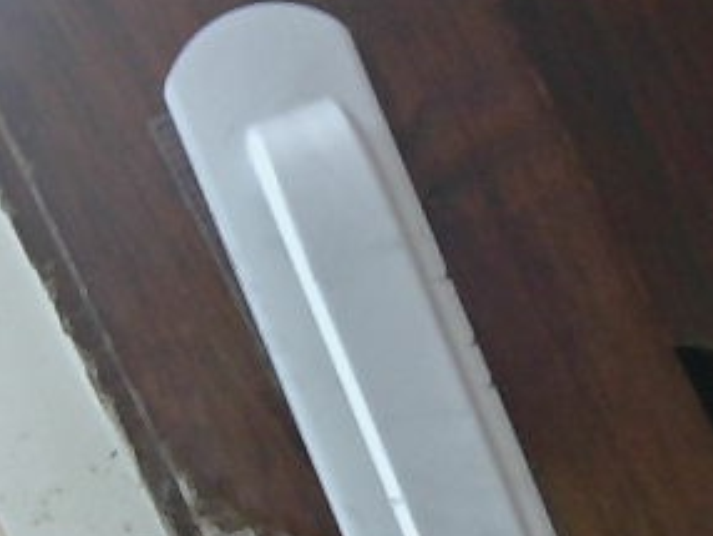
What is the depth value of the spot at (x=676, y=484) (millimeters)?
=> 171 millimeters or so.
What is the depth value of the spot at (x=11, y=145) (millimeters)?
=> 179 millimeters or so.
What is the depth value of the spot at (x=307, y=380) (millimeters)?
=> 156 millimeters or so.
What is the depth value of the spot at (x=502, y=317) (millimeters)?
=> 174 millimeters or so.
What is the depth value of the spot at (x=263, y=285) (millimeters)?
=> 159 millimeters or so.
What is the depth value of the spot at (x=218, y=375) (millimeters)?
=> 172 millimeters or so.
